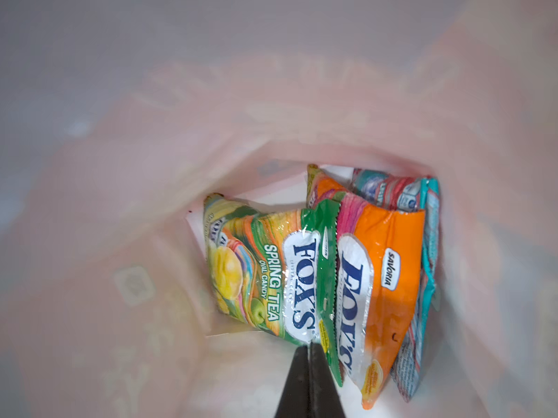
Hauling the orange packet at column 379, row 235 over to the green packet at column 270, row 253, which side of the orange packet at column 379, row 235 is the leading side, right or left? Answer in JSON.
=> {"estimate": "left"}
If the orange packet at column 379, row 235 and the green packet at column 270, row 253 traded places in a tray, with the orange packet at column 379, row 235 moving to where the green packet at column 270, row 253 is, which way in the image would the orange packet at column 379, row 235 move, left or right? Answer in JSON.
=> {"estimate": "left"}
